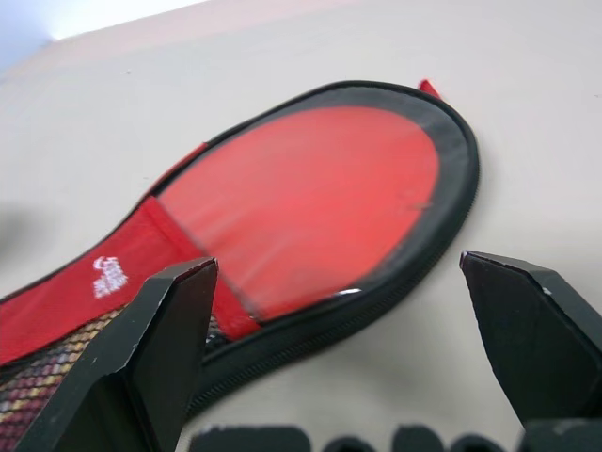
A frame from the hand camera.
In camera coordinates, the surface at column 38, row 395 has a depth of 14.6 cm.
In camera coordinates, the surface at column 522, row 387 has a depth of 7.8 cm.
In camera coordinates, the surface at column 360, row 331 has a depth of 14.1 cm.
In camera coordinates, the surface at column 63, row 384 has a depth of 5.5 cm.
